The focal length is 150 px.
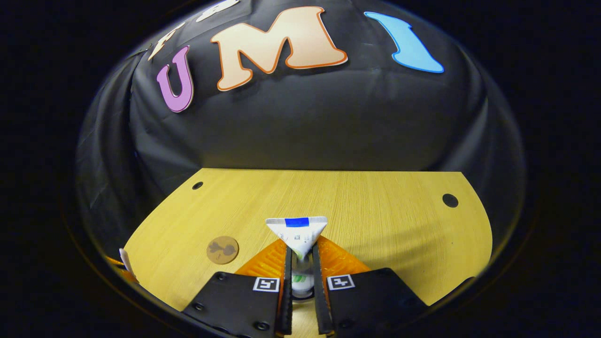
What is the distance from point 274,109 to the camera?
37.5cm

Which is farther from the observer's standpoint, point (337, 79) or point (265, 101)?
point (265, 101)

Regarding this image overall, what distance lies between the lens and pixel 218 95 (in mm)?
354

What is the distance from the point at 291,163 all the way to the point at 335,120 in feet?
0.661

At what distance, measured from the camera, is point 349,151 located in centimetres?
39.9

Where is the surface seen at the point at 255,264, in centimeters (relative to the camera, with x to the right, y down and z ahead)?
(-3.3, 7.4, 8.5)

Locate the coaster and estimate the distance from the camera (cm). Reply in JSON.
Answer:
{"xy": [222, 249], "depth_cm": 23.3}

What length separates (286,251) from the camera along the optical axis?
0.338 ft

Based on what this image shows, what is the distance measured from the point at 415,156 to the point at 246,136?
519 mm

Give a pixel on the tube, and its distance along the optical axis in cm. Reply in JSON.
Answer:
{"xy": [297, 232], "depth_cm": 11.6}

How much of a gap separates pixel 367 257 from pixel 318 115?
1.216 ft

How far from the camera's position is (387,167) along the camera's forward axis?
0.392 metres

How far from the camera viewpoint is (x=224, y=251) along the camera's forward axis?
230 mm

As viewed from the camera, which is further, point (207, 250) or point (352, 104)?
point (352, 104)

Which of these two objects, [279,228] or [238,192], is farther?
[238,192]

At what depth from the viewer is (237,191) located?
1.351ft

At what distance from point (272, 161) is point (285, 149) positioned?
0.070m

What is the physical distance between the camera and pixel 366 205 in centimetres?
29.9

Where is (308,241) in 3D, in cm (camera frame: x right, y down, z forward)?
(0.6, 6.2, 11.0)
